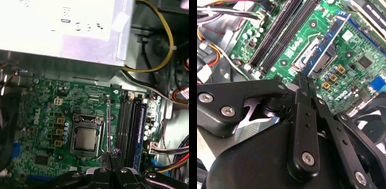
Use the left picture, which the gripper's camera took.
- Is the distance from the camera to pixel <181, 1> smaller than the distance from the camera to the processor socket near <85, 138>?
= Yep
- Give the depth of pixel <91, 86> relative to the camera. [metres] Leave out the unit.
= 0.27
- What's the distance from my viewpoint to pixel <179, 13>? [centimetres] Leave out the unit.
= 13
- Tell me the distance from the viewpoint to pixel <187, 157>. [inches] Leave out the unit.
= 9
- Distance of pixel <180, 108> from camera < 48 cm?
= Yep
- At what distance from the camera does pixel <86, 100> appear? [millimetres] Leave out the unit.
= 271
